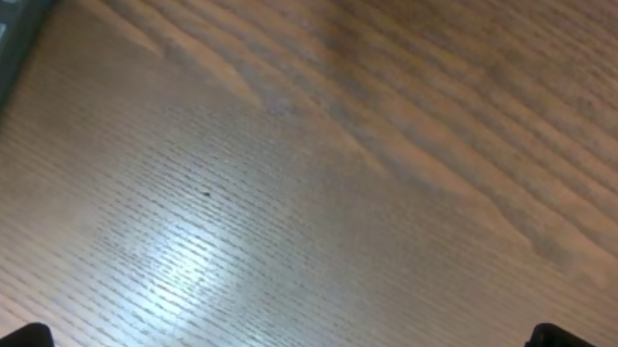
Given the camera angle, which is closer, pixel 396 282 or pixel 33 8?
pixel 33 8

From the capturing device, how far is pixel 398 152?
0.26 m

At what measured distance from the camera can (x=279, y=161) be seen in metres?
0.26

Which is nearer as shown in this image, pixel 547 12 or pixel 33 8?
pixel 33 8

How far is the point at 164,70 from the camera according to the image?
0.25 m

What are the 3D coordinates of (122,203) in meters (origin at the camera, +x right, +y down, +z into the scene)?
(-0.103, 0.016, 0.261)

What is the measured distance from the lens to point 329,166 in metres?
0.26

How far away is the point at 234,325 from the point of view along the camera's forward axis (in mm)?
270

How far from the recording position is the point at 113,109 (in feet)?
0.83

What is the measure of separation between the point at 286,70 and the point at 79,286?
0.17 metres

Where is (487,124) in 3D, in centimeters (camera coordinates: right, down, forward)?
(9.1, -2.5, 25.3)

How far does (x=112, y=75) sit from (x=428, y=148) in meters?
0.17

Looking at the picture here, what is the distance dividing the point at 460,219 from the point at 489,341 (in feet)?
0.23

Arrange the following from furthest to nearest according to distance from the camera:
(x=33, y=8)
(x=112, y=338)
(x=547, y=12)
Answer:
(x=112, y=338) → (x=547, y=12) → (x=33, y=8)

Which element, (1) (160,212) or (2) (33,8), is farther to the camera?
(1) (160,212)

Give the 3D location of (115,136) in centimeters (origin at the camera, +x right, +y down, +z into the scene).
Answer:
(-10.5, -2.0, 25.6)

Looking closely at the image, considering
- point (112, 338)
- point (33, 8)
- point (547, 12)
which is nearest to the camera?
point (33, 8)

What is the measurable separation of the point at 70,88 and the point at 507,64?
0.23 m

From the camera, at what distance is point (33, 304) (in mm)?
270

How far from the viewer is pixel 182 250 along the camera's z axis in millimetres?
265

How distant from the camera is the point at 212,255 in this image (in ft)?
0.87

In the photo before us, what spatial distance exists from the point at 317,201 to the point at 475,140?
3.45 inches

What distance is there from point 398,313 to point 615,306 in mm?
116
